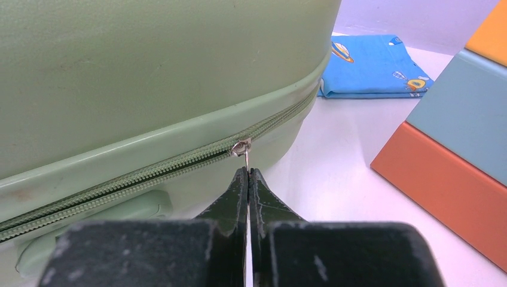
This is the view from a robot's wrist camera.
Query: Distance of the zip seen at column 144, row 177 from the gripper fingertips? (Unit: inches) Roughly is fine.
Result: 2 in
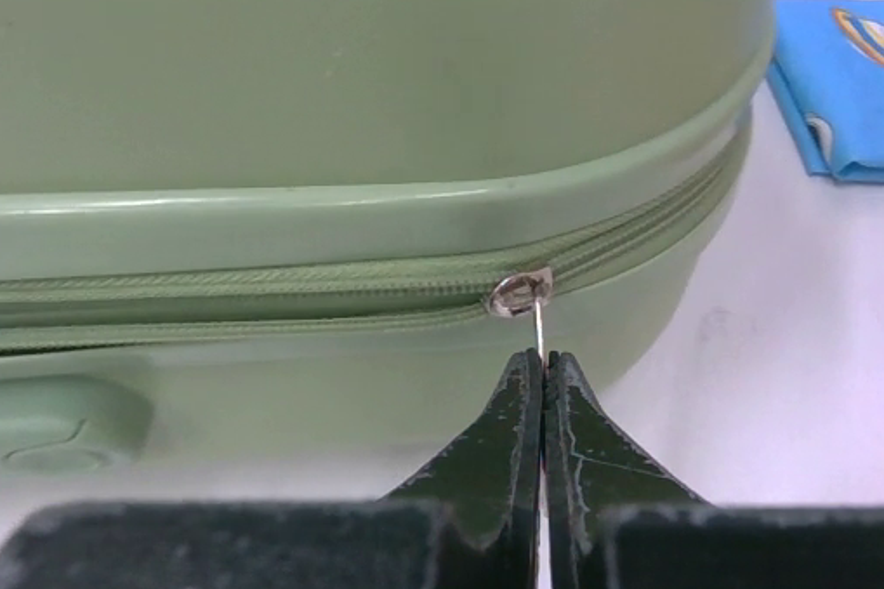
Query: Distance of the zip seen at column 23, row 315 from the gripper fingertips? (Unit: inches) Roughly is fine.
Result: 4 in
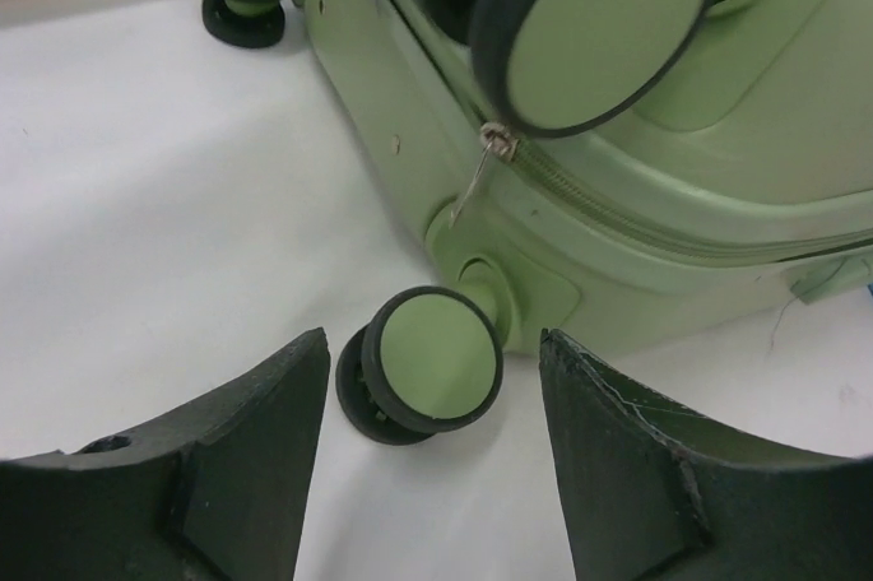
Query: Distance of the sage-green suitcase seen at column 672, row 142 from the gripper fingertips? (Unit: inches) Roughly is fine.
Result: 3 in
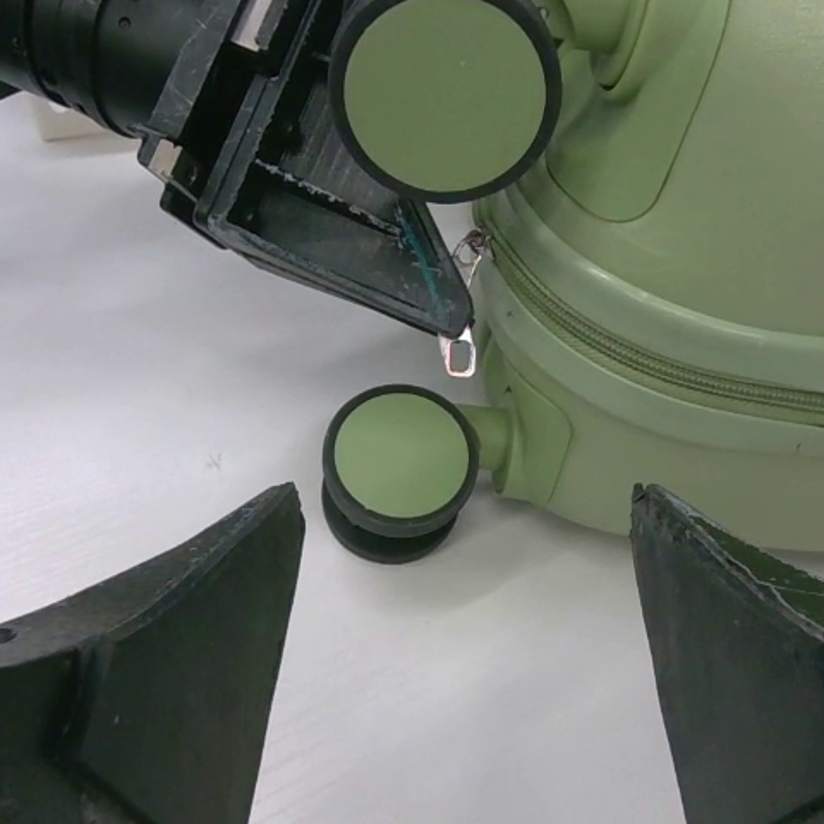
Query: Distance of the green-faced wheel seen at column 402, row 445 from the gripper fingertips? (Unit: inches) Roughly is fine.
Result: 4 in
